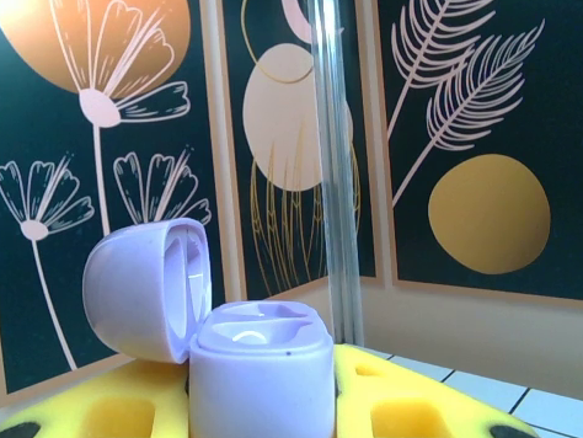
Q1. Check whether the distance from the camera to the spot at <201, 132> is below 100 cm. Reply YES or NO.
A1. YES

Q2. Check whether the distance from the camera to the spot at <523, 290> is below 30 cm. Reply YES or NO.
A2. NO

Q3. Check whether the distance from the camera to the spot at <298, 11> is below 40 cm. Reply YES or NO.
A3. NO

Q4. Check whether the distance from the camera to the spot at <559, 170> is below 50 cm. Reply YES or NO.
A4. NO

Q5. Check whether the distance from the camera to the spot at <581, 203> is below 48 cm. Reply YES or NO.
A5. NO

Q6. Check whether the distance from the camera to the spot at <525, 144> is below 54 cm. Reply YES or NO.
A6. NO

